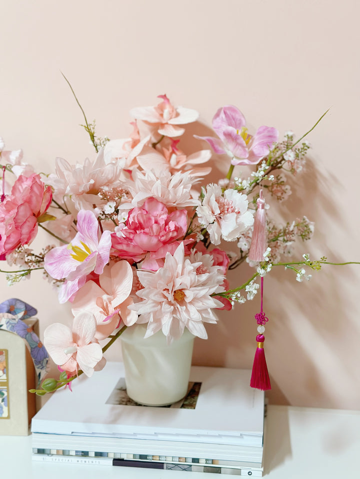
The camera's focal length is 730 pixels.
the fuchsia tassel cord at <260, 353> camera depth - 88.2 centimetres.
closest to lens, the spot at <232, 381> or the pink tassel at <259, 232> - The pink tassel at <259, 232>.
range to the glossy white vase at <156, 366> - 89.5 centimetres.
the spot at <132, 42> distance to camera - 98.5 centimetres.
the stack of white book at <155, 430> observed depth - 87.0 centimetres.
3D distance between the stack of white book at <155, 430> and the pink tassel at <259, 232> - 26.6 centimetres.
the glossy white vase at <156, 366> → the spot at <232, 381> length - 14.7 centimetres.
the spot at <149, 250> or the spot at <9, 39> in front - The spot at <149, 250>.
